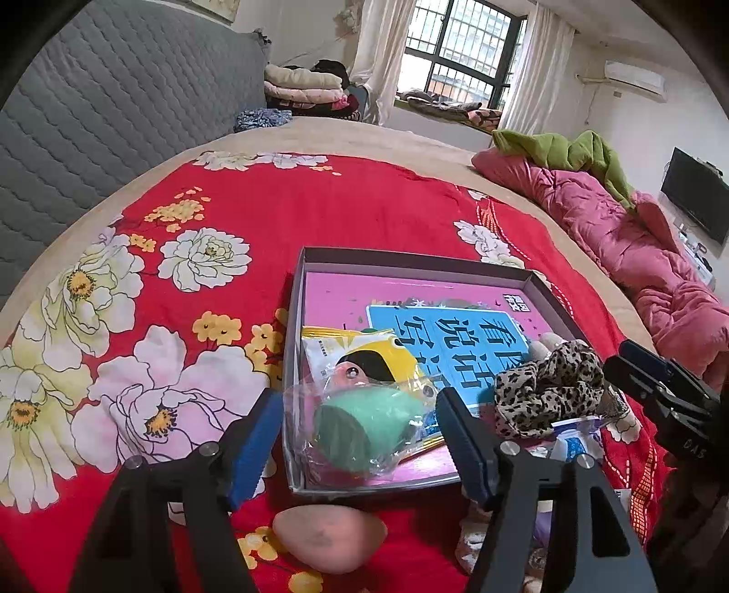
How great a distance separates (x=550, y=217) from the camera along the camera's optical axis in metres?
0.779

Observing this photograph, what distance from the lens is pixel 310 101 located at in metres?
1.314

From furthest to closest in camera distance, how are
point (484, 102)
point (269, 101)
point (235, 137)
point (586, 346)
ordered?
point (484, 102) → point (269, 101) → point (235, 137) → point (586, 346)

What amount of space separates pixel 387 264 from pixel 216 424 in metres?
0.227

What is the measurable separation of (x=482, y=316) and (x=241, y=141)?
84.7 centimetres

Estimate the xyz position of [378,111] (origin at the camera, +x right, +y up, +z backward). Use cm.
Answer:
(15.3, 183.6, -198.6)

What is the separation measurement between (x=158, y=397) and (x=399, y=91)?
351.2 cm

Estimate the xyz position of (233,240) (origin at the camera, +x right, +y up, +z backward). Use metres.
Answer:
(-0.147, 0.091, -0.289)

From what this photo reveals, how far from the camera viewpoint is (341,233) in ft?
1.141

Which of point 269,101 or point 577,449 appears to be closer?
point 577,449

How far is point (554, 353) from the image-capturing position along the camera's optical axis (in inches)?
7.35

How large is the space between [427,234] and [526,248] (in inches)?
8.76

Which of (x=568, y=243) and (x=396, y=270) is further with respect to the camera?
(x=568, y=243)

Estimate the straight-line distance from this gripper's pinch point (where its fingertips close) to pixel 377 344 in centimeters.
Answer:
7.0

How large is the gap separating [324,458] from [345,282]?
0.191m

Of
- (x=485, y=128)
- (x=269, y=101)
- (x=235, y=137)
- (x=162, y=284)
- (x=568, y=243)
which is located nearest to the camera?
(x=162, y=284)

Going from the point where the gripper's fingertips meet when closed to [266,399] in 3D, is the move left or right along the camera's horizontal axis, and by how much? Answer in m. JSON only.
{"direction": "left", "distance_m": 0.037}

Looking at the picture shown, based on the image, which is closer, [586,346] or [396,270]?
[586,346]

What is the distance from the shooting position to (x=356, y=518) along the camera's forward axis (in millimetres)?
109

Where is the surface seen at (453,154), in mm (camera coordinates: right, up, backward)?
(447, 800, -1140)

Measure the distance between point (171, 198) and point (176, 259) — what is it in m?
0.181

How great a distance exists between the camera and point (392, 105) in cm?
198.9

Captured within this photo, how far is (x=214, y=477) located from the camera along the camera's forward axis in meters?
0.063

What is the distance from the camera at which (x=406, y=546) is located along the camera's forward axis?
120mm

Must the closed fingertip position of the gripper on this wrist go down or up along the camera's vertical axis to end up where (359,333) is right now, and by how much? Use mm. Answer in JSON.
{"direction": "up", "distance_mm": 24}

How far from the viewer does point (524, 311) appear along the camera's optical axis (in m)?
0.305

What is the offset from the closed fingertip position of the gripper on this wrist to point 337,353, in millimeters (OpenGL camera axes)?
(-16, 11, -62)
